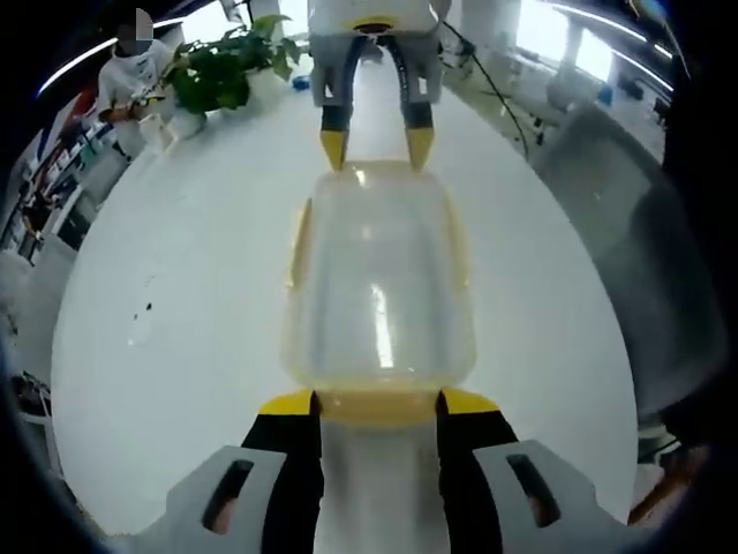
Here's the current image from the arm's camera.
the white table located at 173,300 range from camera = 0.218 m.
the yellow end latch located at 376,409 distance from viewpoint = 0.112 m.
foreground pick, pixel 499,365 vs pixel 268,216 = Pixel 499,365.
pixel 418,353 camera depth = 0.183 m.
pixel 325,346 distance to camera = 0.187 m.
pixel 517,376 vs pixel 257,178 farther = Pixel 257,178.
